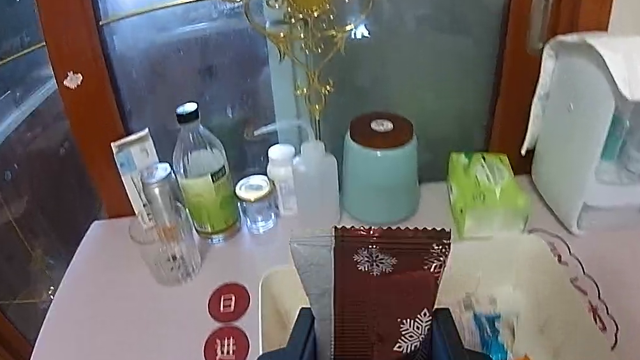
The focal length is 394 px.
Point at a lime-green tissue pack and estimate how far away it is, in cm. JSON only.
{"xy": [486, 191], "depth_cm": 51.8}
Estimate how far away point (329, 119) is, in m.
0.582
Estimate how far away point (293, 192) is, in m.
0.551
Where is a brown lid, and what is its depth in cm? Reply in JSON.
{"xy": [381, 131], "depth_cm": 50.7}
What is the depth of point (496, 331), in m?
0.352
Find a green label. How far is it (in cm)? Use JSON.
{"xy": [205, 183], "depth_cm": 47.2}
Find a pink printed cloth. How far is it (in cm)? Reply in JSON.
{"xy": [116, 300], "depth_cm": 45.0}
